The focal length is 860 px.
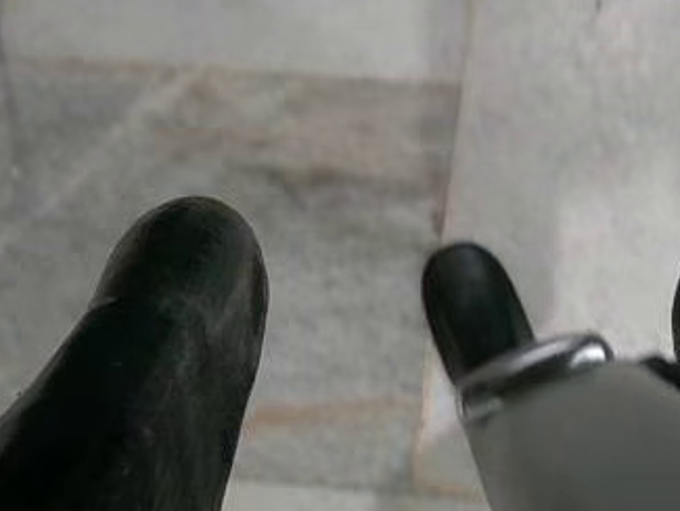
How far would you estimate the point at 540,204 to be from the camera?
59.7cm

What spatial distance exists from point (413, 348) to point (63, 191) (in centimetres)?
27.8

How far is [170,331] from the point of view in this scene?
7.6cm

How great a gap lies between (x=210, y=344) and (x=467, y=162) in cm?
53.6

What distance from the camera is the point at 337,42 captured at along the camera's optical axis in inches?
24.06

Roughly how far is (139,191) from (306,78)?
0.147m

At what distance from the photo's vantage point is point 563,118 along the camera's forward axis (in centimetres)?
59.3

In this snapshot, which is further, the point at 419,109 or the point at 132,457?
the point at 419,109

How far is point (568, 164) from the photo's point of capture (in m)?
0.594

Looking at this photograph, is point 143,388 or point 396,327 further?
point 396,327

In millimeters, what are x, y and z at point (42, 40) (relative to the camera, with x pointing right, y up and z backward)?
(-214, 155, -640)

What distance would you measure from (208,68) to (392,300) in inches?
8.37

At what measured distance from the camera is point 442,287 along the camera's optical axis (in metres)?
0.590

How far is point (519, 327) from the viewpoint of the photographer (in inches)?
22.46

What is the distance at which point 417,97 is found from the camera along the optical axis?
1.985 feet

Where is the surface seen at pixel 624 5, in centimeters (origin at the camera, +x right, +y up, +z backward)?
(20.2, 17.7, -58.7)

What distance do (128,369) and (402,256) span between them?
0.542 metres

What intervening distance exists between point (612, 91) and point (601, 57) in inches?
0.98

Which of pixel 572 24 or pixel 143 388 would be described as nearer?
pixel 143 388

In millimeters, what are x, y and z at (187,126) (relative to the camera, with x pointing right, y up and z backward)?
(-109, 92, -629)

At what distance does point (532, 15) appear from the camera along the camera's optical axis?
23.40 inches
